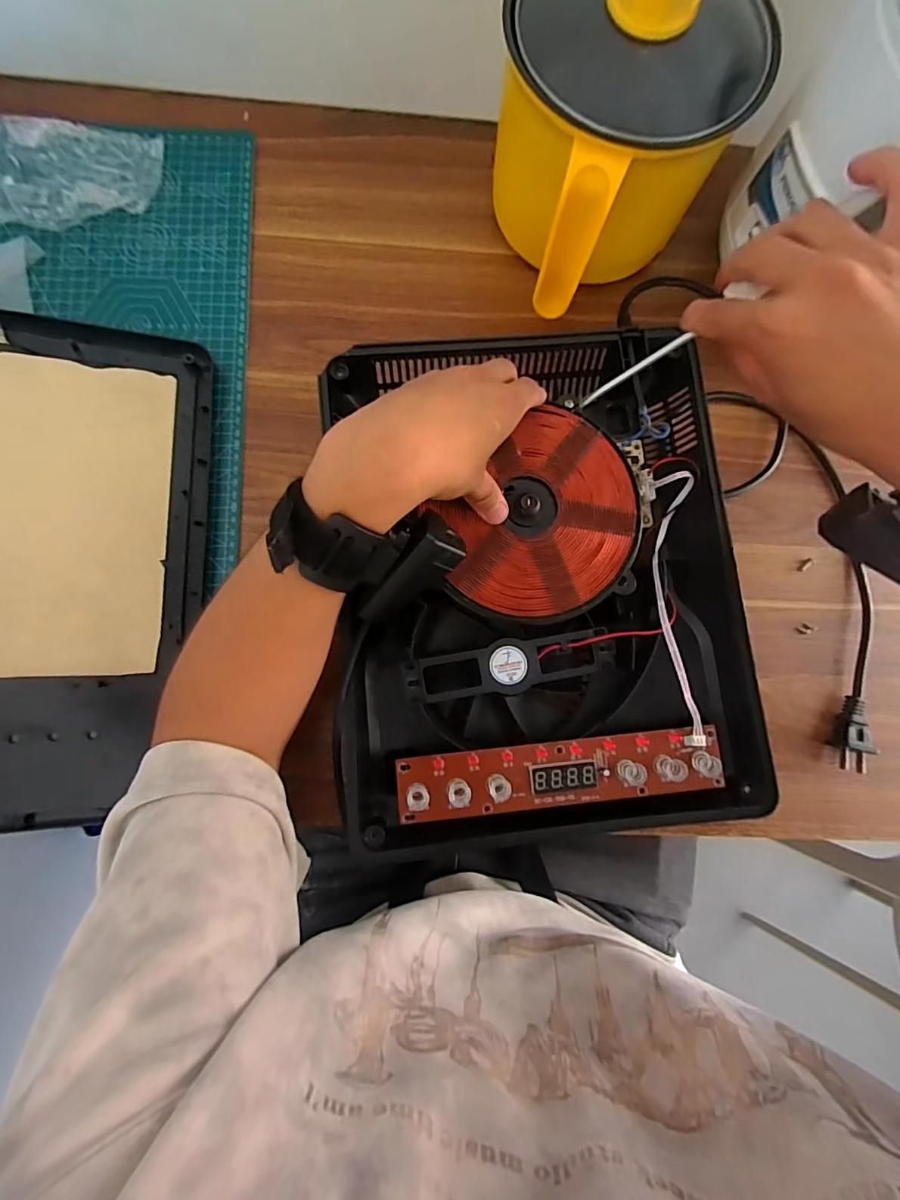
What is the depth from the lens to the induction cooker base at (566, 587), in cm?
34.0
